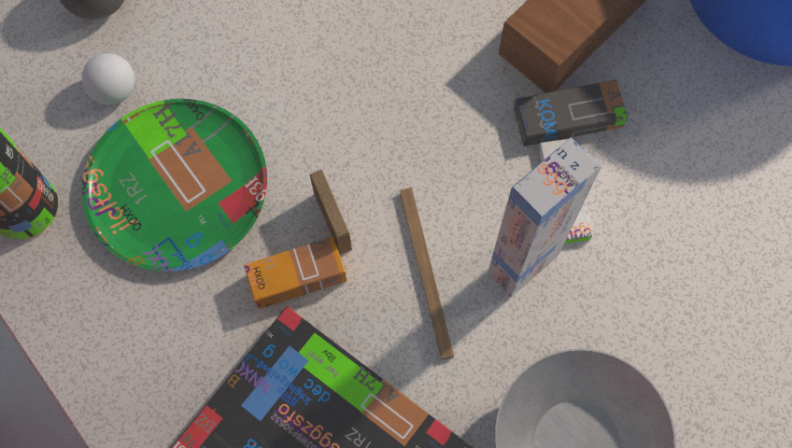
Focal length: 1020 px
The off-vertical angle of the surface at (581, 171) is 90 degrees.
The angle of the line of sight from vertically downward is 19 degrees.
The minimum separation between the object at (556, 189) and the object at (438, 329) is 4.0 cm.
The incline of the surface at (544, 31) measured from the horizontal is 0 degrees.
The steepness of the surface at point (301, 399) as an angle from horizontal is 0 degrees.
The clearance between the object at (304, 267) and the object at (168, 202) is 2.0 cm.
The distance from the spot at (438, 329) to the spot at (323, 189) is 13.1 cm.
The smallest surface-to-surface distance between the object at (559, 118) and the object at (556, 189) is 7.0 cm.
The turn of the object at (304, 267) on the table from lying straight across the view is 18 degrees.
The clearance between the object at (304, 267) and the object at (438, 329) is 5.4 cm.
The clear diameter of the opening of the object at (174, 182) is 13.4 cm.
